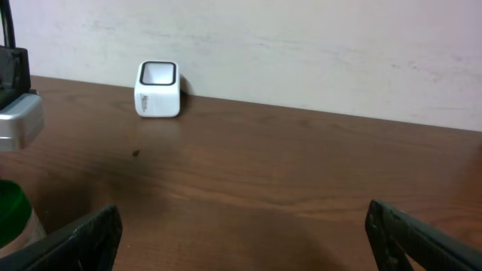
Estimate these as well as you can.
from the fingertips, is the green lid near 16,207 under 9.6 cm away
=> No.
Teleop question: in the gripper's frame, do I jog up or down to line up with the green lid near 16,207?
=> Down.
